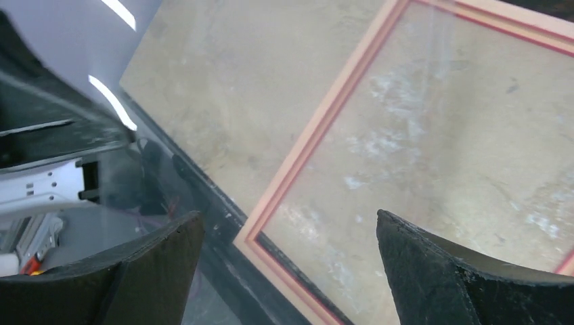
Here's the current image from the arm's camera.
The brown backing board near (545, 30) lies roughly 0.344 m from the fingertips.
